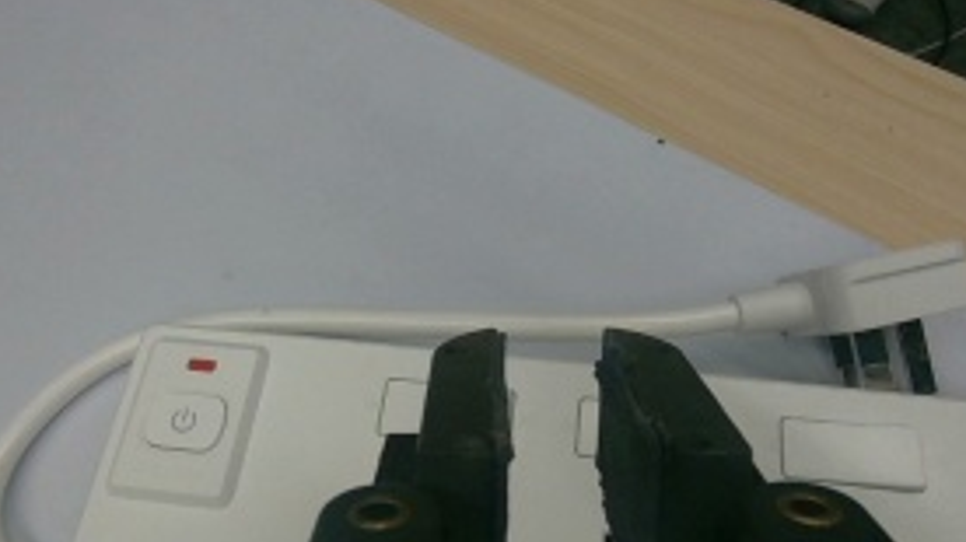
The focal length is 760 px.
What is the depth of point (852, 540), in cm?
6.8
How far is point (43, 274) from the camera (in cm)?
22.1
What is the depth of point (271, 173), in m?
0.233
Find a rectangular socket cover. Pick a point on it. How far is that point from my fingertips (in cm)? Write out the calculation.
Where the fingertips would meet: pixel (544, 407), depth ≈ 11.2 cm
Rectangular socket cover: pixel (845, 452), depth ≈ 16.1 cm
Forward = object depth - fingertip depth = 16.1 - 11.2 = 4.9 cm
Right of the fingertips ≈ 6.8 cm
Down from the fingertips ≈ 1.3 cm
Total distance = sqrt(forward^2 + right^2 + down^2) = sqrt(4.9^2 + 6.8^2 + 1.3^2) = 8.5 cm
